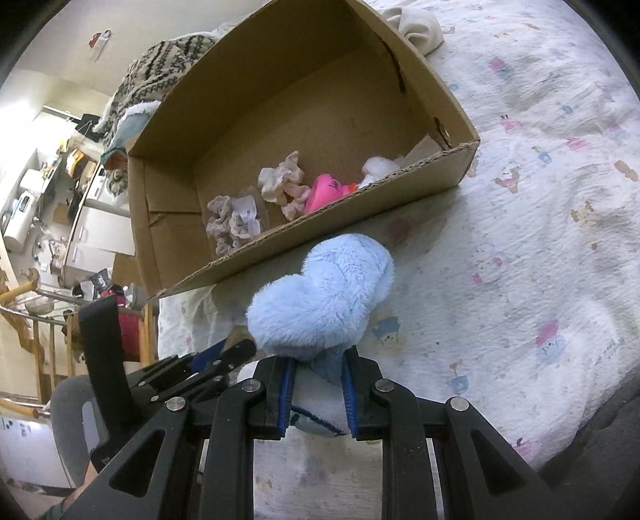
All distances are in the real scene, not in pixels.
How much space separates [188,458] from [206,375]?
0.13 metres

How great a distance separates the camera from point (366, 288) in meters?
0.10

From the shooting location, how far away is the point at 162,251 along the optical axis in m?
0.23

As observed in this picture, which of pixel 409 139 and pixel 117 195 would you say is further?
pixel 117 195

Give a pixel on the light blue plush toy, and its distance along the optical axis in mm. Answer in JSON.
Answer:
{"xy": [320, 296], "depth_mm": 91}

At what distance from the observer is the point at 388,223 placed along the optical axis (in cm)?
17.6

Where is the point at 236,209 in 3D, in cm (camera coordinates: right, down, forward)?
(-8.6, -7.2, 24.2)

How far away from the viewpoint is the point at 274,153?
22.8 cm

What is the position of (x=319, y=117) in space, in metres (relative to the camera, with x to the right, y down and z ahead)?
(0.001, -0.153, 0.200)

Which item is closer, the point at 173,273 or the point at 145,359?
the point at 173,273

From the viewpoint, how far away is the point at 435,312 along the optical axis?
0.455 ft

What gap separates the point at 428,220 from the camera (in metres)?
0.15

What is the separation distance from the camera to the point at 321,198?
171mm

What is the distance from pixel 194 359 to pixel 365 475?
0.18 meters

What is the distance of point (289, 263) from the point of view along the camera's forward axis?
8.66 inches

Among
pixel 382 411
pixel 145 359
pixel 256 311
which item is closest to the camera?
pixel 382 411

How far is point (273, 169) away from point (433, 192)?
0.469 ft

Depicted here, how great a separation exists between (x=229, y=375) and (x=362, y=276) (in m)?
0.15
